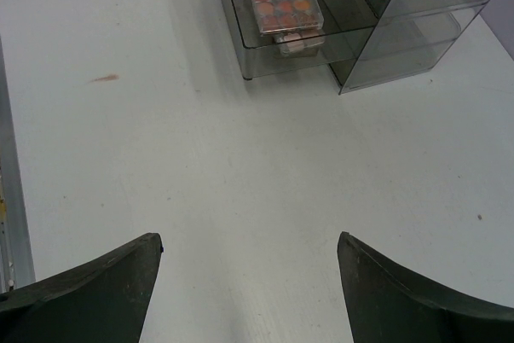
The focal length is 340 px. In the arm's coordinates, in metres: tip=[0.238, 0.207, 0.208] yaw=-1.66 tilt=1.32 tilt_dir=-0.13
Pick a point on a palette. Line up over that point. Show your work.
Palette: at (278, 13)
Spot straight below the gripper: (220, 303)
Error right in the picture ~ 0.038 m
Error up in the picture ~ 0.296 m
Picture right, in the arm's axes = (cos(yaw), sin(yaw)) = (cos(-1.66), sin(-1.66)) = (-0.089, -0.996)
Picture up, in the arm's axes = (-sin(yaw), cos(yaw)) = (0.996, -0.089)
Move = error right * picture right + error up * picture up = 0.038 * (-0.089, -0.996) + 0.296 * (0.996, -0.089) = (0.291, -0.064) m
Goal = tip + move = (0.238, 0.207) + (0.291, -0.064) = (0.529, 0.143) m
Distance to move = sqrt(0.291**2 + (-0.064)**2) = 0.298 m
Lined up to begin with (within 0.02 m)? 0.298 >= 0.02, so no
